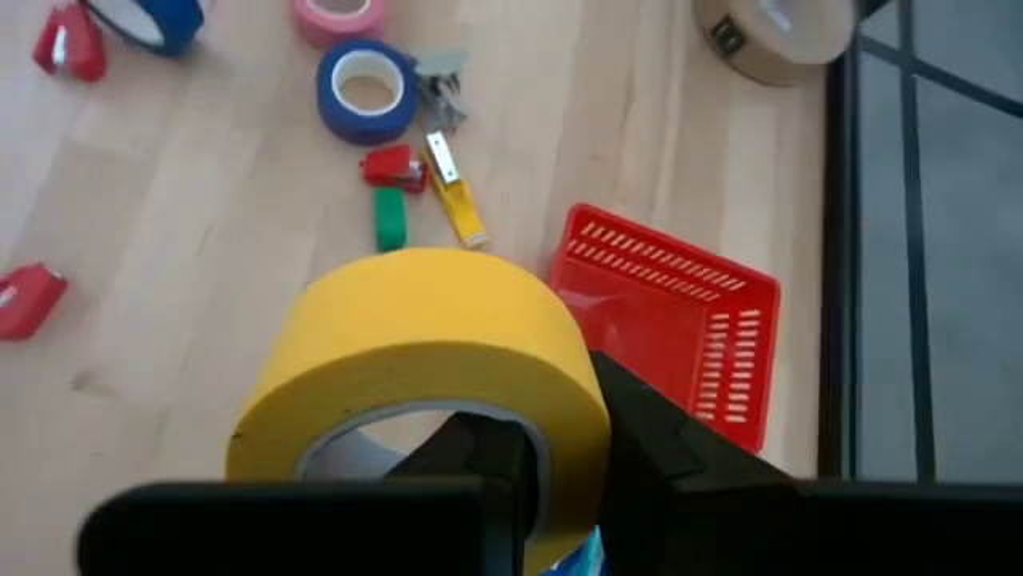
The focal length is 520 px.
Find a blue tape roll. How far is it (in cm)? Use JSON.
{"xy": [357, 56], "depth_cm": 31.8}
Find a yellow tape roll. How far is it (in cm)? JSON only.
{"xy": [427, 328], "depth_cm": 6.7}
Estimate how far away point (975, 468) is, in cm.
155.1
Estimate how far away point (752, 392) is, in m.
0.325
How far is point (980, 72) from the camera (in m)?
1.971
